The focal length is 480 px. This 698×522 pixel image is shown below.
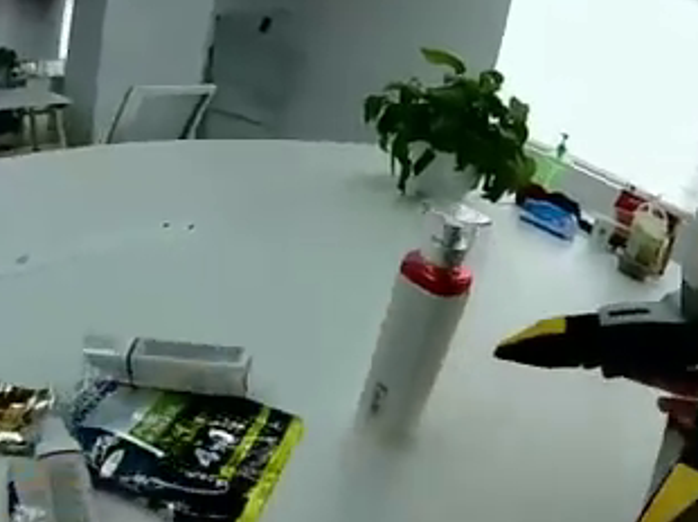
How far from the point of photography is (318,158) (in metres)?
1.27

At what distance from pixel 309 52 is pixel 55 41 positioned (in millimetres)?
3872

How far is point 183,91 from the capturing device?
4.026 ft

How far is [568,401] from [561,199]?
999 millimetres

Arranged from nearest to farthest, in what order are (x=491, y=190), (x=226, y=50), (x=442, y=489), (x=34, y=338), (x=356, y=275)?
(x=442, y=489), (x=34, y=338), (x=356, y=275), (x=491, y=190), (x=226, y=50)

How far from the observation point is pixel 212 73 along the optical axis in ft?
12.08

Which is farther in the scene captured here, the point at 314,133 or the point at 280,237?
the point at 314,133

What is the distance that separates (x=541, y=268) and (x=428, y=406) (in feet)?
1.81

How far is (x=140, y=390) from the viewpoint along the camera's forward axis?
0.30 m

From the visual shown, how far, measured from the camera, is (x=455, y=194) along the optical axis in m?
1.04

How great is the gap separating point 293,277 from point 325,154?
0.87 m

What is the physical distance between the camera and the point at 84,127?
2.50 m

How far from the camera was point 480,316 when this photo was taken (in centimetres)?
56.0

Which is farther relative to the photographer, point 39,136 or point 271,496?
point 39,136

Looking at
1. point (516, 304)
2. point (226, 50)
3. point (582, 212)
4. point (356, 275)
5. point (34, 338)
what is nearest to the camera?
point (34, 338)

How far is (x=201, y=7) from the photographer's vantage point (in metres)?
2.62

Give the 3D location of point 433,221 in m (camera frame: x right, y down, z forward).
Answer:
(0.048, -0.024, 0.272)

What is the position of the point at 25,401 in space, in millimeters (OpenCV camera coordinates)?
(-221, 87, 260)

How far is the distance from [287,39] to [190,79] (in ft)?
2.60

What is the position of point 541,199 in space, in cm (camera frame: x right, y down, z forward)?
(55.1, -19.5, 129.1)

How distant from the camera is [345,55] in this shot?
291.5 centimetres

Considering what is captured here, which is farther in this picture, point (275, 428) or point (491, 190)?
point (491, 190)

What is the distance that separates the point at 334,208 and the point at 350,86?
2347mm
